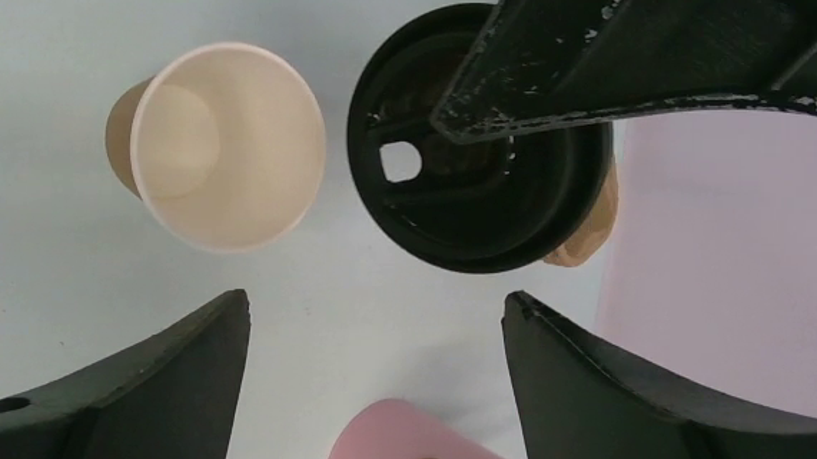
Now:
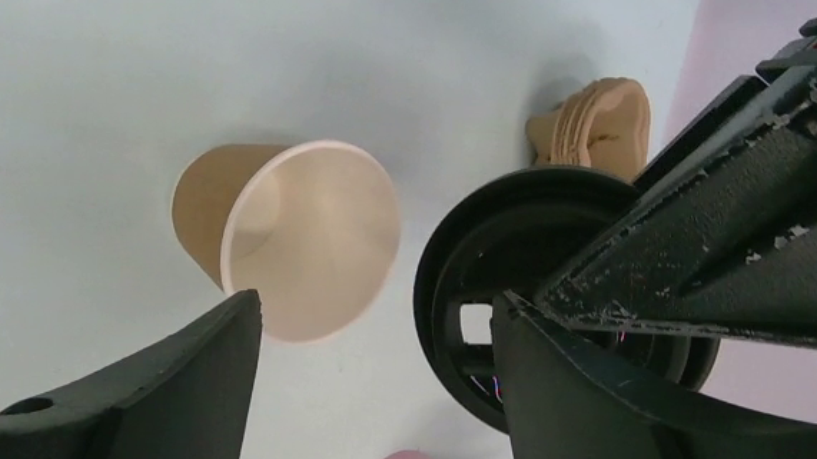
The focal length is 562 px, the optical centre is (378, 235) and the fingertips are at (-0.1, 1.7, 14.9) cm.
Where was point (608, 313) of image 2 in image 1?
[490, 121]
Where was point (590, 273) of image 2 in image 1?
[469, 85]
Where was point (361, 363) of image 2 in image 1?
[329, 306]
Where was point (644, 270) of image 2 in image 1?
[513, 73]
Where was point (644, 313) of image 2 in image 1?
[519, 115]
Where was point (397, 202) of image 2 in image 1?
[314, 102]
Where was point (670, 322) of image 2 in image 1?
[540, 117]
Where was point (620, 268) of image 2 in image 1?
[493, 74]
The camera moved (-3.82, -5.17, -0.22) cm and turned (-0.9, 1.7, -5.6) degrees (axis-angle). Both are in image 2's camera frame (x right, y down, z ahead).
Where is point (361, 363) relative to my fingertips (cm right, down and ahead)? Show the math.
Same point in image 1: (329, 306)
Lens distortion: small
Corrected for the turn = (329, 306) rotated by (0.9, -1.7, 5.6) degrees = (306, 291)
Disparity in y = 291 - 363 = -72 px
Pixels from centre = 291 - 235 = 56 px
Depth = (focal length × move down - pixels from centre × move ahead) / disparity = (562 × (-5.17) - 56 × (-0.22)) / (-72) = (-2905.54 - (-12.32)) / (-72) = -2893.22 / (-72) = 40.2 cm
Right of the camera = (x - centre x) × depth / focal length = (361 - 378) × 40.2 / 562 = -1.2 cm
Down from the camera = (y - centre y) × depth / focal length = (363 - 235) × 40.2 / 562 = 9.2 cm
From the fingertips = (right, down, depth) - fingertips = (-1.2, 9.2, 40.2) - (-0.1, 1.7, 14.9) = (-1.1, 7.5, 25.3) cm
Between the fingers? no
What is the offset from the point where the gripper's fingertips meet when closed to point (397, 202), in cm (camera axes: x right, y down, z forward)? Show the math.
Same point in image 1: (314, 102)
Lens distortion: small
Corrected for the turn = (314, 102) rotated by (0.9, -1.7, 5.6) degrees = (311, 86)
Disparity in y = 86 - 202 = -116 px
Pixels from centre = 86 - 235 = -149 px
Depth = (focal length × move down - pixels from centre × move ahead) / disparity = (562 × (-5.17) - (-149) × (-0.22)) / (-116) = (-2905.54 - 32.78) / (-116) = -2938.32 / (-116) = 25.3 cm
Right of the camera = (x - centre x) × depth / focal length = (397 - 378) × 25.3 / 562 = 0.9 cm
Down from the camera = (y - centre y) × depth / focal length = (202 - 235) × 25.3 / 562 = -1.5 cm
From the fingertips = (right, down, depth) - fingertips = (0.9, -1.5, 25.3) - (-0.1, 1.7, 14.9) = (1.0, -3.2, 10.4) cm
Between the fingers? no
